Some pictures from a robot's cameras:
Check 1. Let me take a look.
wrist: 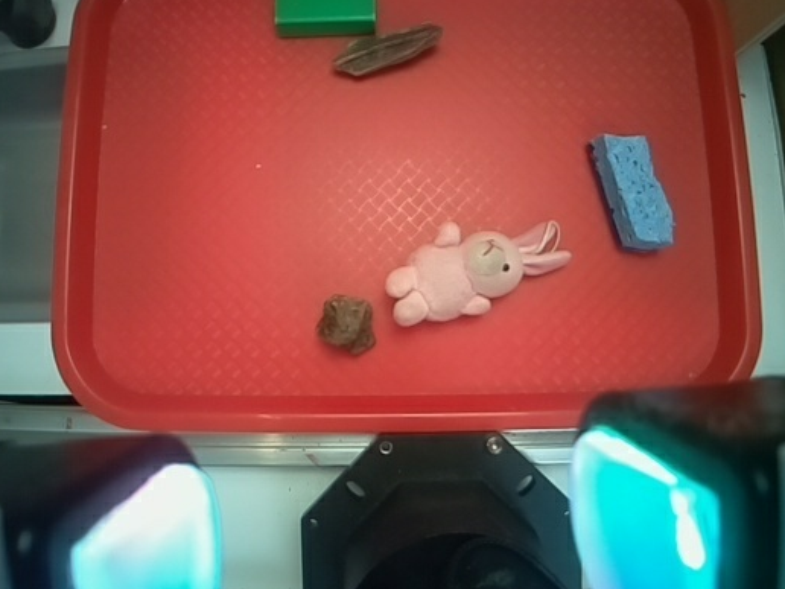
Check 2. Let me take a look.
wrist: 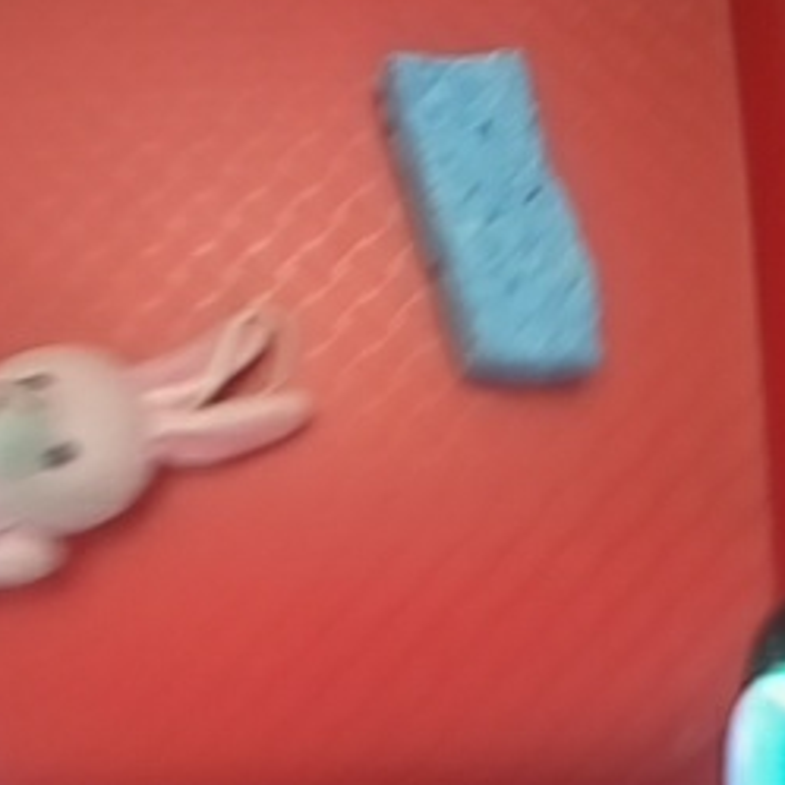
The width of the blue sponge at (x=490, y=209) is 3 cm.
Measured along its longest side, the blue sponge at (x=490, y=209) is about 7 cm.
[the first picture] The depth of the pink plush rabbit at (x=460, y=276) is 27 cm.
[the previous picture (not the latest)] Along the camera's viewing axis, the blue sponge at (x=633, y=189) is 28 cm out.
